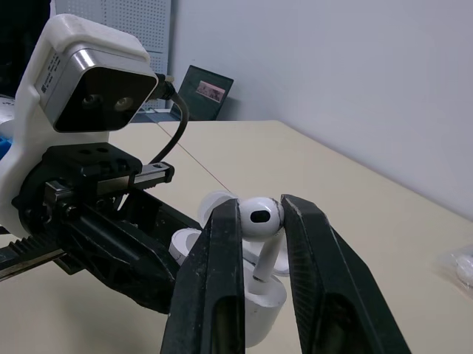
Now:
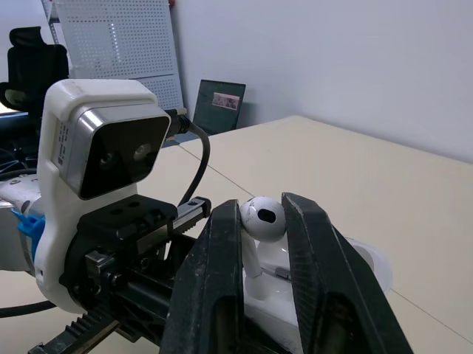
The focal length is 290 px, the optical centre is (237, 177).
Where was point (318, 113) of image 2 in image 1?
[297, 123]
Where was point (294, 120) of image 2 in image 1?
[273, 124]
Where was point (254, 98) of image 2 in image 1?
[239, 95]
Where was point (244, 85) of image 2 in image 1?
[232, 80]
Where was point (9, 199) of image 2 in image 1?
out of view
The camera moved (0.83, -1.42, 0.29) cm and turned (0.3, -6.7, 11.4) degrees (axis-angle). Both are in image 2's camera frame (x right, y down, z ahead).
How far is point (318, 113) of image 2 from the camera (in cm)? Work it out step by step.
Same point in image 1: (297, 123)
Lens distortion: small
With the camera's turn undone = (297, 123) rotated by (-0.3, 6.7, -11.4) degrees = (321, 108)
Disparity in y = 108 - 113 = -5 px, too small to triangulate
Depth by eye: about 83.7 cm
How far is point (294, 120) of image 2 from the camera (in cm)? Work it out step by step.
Same point in image 1: (273, 124)
Lens distortion: small
With the camera's turn undone = (273, 124) rotated by (-0.3, 6.7, -11.4) degrees = (296, 115)
Disparity in y = 115 - 120 = -5 px, too small to triangulate
Depth by eye: about 83.0 cm
